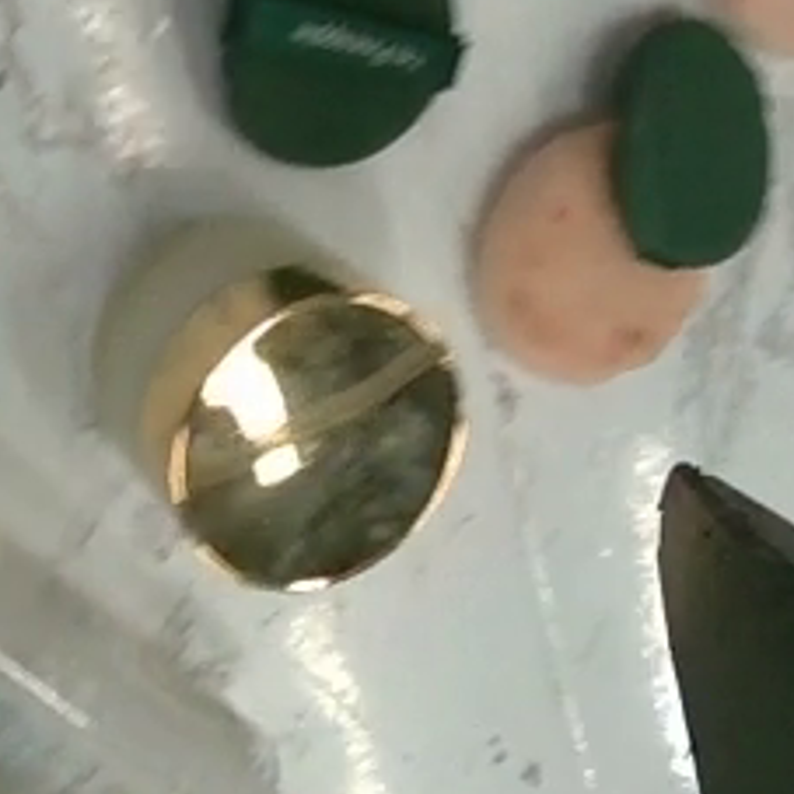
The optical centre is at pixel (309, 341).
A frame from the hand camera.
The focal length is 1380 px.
Give the round gold jar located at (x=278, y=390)'s coordinates in the camera frame, in centimeters, with axes x right, y down, z forward.
=> (-0.5, 0.8, 22.8)
